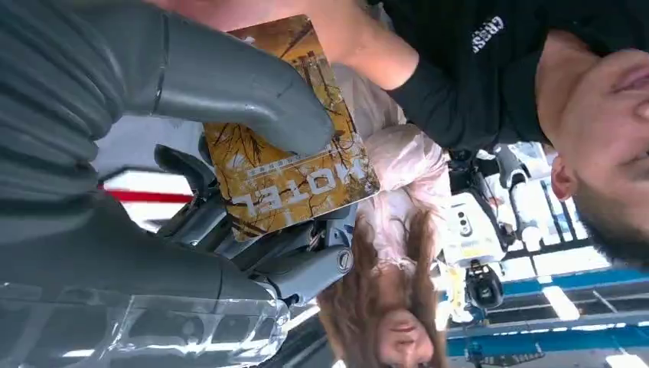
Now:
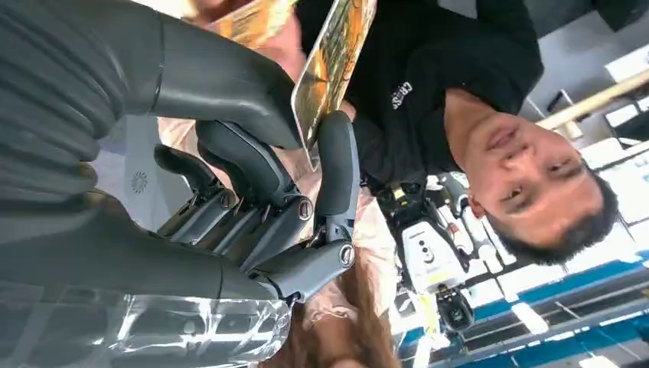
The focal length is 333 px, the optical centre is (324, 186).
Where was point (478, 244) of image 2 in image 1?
[523, 225]
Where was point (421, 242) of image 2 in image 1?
[460, 214]
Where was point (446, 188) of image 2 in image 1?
[499, 159]
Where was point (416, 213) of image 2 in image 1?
[461, 182]
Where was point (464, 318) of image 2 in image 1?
[492, 297]
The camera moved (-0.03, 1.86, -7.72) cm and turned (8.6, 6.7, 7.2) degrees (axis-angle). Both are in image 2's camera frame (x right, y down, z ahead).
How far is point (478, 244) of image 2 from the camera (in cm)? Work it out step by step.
Same point in image 1: (523, 225)
Lens distortion: small
With the camera's turn undone = (523, 225) rotated by (-8.6, -6.7, -7.2) degrees = (483, 251)
Parallax in y = 251 - 244 = 7 px, too small to triangulate
Depth: about 190.9 cm
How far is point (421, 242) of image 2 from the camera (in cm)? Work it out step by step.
Same point in image 1: (460, 214)
Lens distortion: small
With the camera's turn undone = (460, 214) rotated by (-8.6, -6.7, -7.2) degrees = (424, 248)
Parallax in y = 248 - 242 = 6 px, too small to triangulate
Depth: about 189.9 cm
